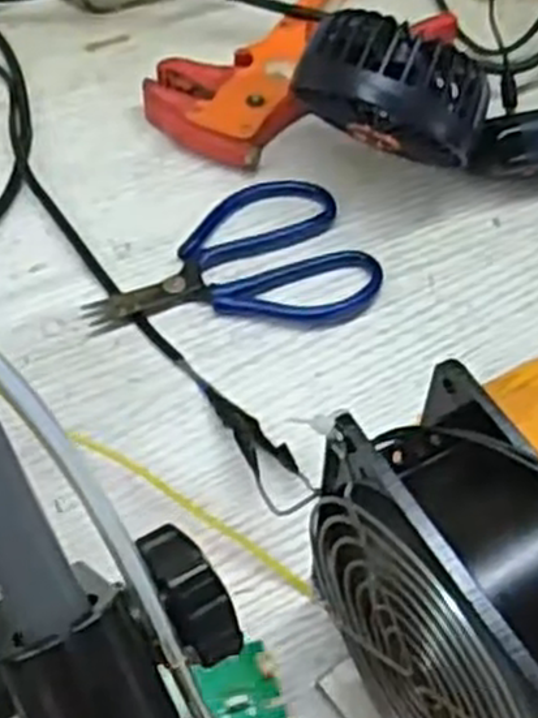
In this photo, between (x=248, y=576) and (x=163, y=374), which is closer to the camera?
(x=248, y=576)

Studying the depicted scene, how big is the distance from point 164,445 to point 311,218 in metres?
0.135

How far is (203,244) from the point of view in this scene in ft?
1.478

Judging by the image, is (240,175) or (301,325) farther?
(240,175)

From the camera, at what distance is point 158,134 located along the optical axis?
496mm

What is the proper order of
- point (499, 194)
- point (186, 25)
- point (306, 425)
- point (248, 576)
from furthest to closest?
point (186, 25)
point (499, 194)
point (306, 425)
point (248, 576)

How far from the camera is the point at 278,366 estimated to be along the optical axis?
1.362 ft

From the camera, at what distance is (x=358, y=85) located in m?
0.422

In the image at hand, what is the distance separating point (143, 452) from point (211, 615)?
0.191 m

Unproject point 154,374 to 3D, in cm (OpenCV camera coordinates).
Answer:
(-4.7, 0.7, 41.1)

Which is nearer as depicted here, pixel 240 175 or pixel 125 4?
pixel 240 175

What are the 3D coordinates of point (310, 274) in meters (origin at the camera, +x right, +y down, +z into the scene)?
(0.019, -0.037, 0.436)

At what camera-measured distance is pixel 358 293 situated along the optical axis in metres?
0.436

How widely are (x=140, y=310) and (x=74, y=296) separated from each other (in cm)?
3.0

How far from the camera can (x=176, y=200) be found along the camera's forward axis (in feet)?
1.542

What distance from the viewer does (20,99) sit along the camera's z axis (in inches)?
19.72

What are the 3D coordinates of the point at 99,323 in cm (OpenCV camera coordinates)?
(-7.2, -1.4, 42.4)

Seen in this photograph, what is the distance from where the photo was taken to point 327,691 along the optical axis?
0.328 m

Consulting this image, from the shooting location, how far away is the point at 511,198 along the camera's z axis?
1.567ft

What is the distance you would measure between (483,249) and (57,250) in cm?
19.4

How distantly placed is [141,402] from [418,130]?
0.162 meters

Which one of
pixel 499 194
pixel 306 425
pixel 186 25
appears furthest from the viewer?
pixel 186 25

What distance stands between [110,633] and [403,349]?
0.257m
